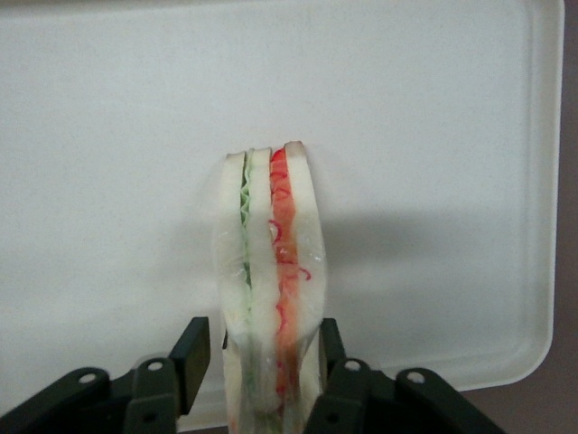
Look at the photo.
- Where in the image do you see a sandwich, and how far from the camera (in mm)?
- (272, 272), 159 mm
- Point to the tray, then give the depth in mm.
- (406, 90), 210 mm
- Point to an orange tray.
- The camera can't see the orange tray from here.
